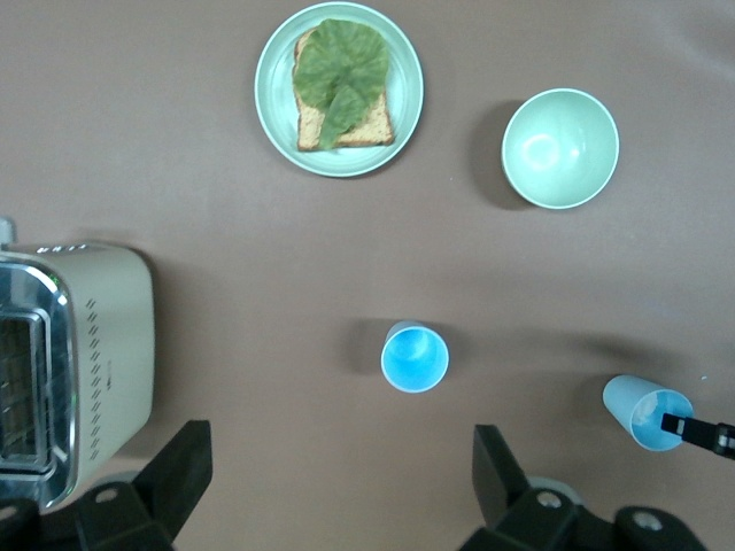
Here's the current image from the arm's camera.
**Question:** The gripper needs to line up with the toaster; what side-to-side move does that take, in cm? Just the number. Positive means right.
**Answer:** -26.5

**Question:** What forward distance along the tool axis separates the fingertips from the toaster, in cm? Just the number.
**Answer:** 24.8

